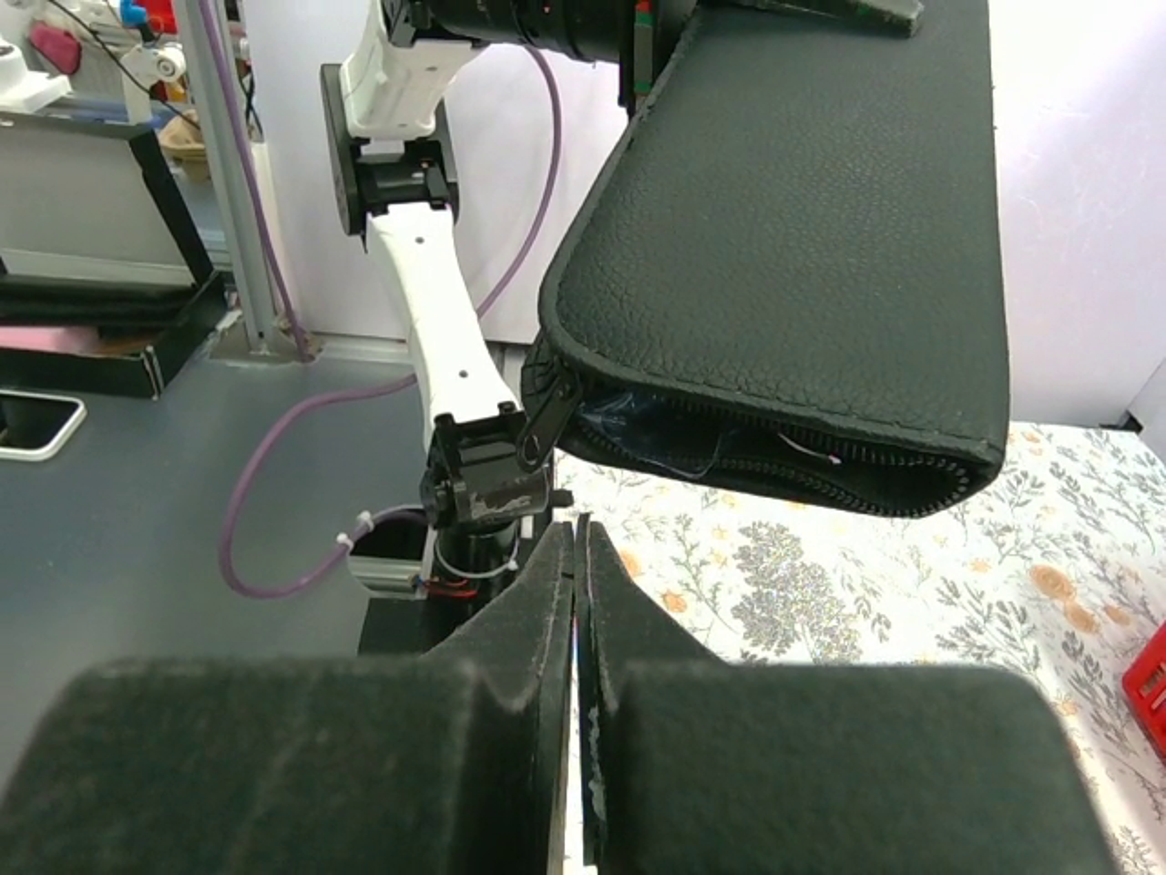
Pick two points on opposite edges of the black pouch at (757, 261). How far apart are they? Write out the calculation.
Physical span ≈ 8.9 cm
Opposite edges: (551, 266), (999, 256)
Apparent span = √((999 − 551)² + (266 − 256)²) = 448 px
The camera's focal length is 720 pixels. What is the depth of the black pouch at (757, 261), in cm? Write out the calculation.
Depth = focal length × physical span ÷ apparent span = 720 × 8.9 ÷ 448 = 14.3 cm
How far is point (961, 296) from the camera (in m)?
0.134
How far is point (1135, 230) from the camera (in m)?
0.736
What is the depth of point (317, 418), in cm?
69.8
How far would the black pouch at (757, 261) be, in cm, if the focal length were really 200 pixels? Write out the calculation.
Depth = focal length × physical span ÷ apparent span = 200 × 8.9 ÷ 448 = 4.0 cm
